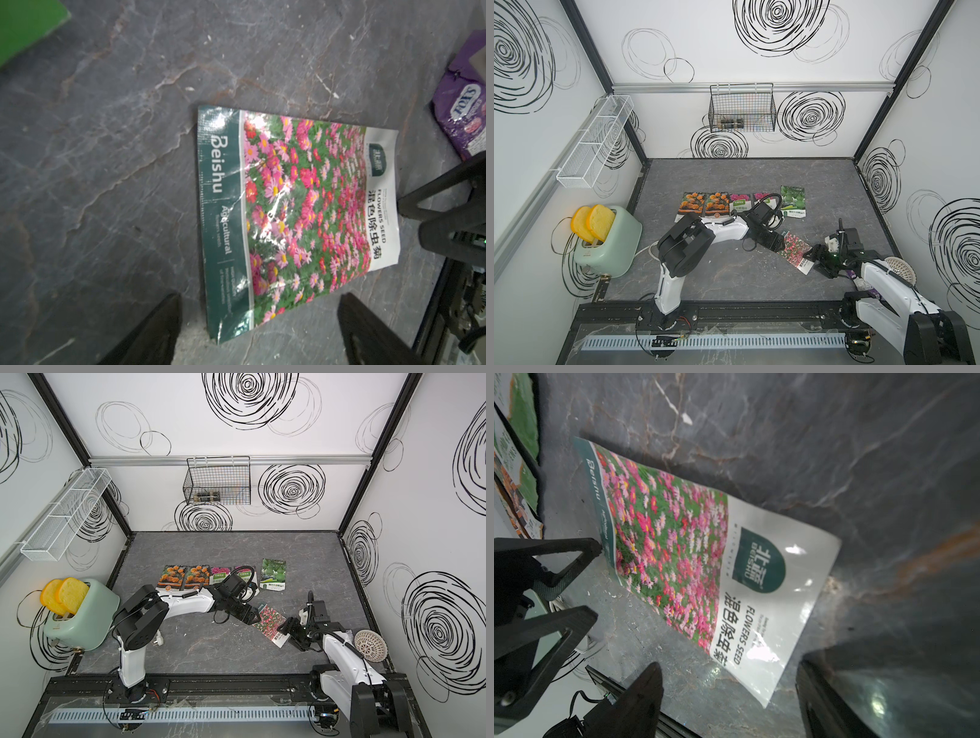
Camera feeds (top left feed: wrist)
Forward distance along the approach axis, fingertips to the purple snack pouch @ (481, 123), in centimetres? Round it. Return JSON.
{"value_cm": 17}
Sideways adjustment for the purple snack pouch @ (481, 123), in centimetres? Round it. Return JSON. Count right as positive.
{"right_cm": 25}
